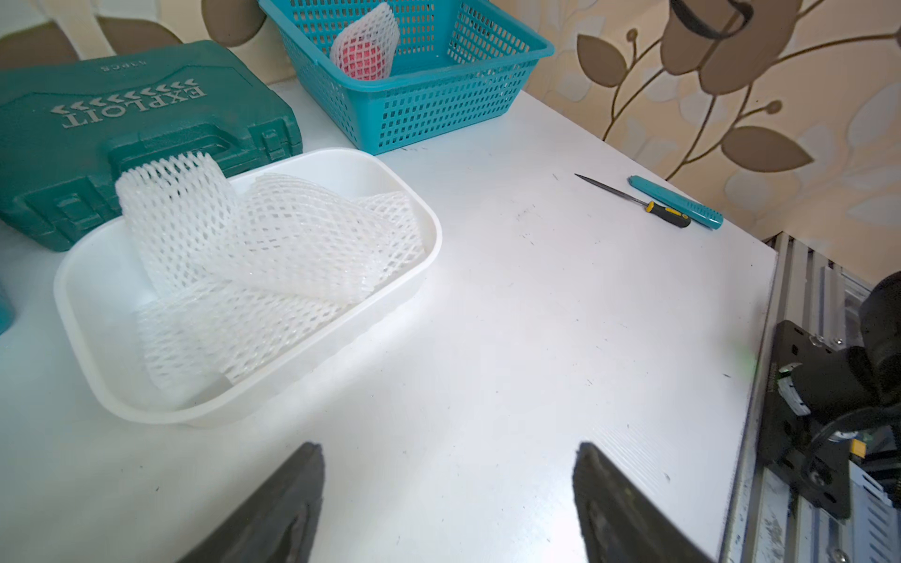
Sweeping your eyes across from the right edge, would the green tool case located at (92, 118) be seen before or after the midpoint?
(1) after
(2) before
1
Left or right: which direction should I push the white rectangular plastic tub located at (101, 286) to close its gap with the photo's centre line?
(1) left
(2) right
2
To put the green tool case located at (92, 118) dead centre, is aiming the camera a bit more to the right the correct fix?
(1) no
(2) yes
1
